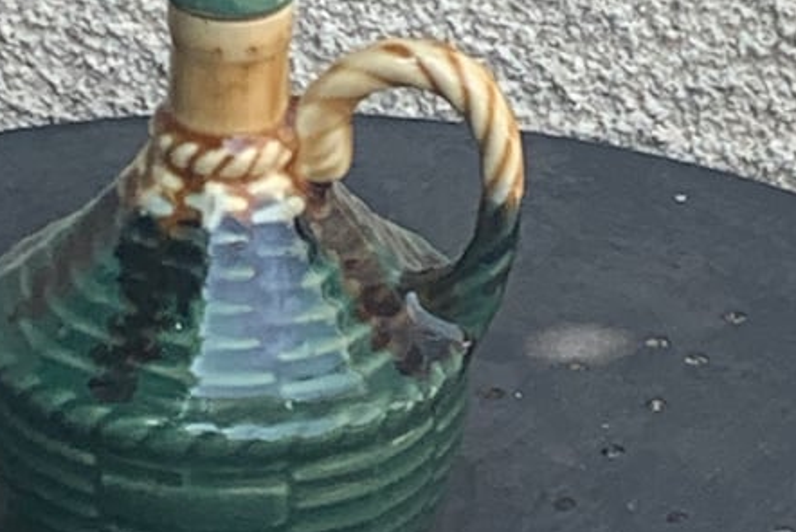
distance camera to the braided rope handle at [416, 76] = 0.95 metres
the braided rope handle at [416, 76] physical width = 0.06 metres
